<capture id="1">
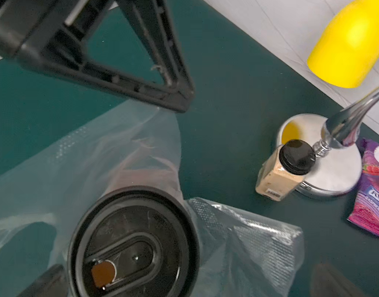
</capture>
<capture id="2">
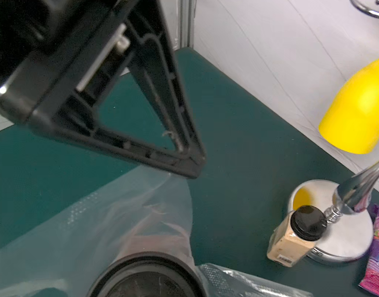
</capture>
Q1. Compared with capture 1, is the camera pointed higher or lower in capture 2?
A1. higher

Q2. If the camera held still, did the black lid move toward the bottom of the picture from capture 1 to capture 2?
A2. yes

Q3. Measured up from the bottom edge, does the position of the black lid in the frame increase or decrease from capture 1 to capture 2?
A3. decrease

